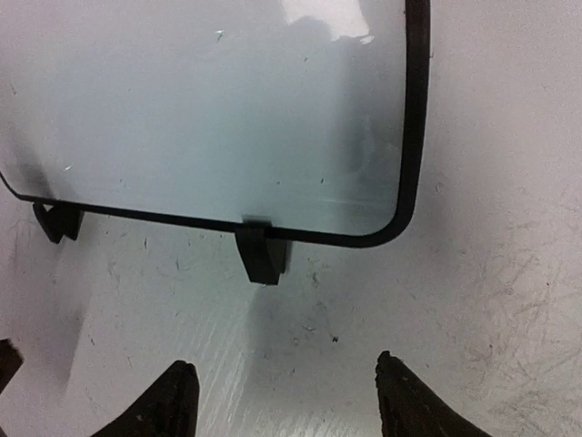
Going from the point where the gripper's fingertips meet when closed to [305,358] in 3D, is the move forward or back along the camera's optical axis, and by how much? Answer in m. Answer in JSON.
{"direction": "forward", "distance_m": 0.043}

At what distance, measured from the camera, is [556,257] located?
11.5cm

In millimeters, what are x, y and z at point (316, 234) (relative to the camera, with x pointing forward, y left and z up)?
(119, -12, -6)

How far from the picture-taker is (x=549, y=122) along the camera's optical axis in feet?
0.429

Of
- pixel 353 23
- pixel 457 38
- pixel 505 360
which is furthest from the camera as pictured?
pixel 457 38

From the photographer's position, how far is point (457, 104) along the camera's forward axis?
0.486 feet

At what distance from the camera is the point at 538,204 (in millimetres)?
124

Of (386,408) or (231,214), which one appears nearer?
(386,408)

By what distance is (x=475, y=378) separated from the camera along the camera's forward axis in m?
0.114

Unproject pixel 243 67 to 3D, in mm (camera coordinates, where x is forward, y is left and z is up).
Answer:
(84, 12, 44)

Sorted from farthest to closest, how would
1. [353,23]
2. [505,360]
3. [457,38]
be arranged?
[457,38]
[505,360]
[353,23]

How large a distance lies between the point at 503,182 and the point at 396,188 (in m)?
0.084

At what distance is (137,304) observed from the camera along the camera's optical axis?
16.6 centimetres

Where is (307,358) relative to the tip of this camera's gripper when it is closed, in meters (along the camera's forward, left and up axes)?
(0.043, -0.009, -0.014)

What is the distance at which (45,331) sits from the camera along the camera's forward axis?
0.601 feet

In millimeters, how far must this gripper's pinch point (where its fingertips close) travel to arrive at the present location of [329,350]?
46

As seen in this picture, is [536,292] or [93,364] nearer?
[536,292]

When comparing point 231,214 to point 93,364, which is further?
point 93,364

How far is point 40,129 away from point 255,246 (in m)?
0.135

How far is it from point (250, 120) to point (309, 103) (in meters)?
0.020

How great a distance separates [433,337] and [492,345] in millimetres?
31

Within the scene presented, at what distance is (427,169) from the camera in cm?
14.4

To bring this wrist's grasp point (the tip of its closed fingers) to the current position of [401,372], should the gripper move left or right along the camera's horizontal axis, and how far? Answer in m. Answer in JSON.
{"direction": "right", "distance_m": 0.032}

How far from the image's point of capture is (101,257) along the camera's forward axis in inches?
7.19

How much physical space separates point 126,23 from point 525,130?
7.65 inches

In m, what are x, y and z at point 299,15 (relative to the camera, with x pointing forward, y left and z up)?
(0.070, -0.004, 0.053)
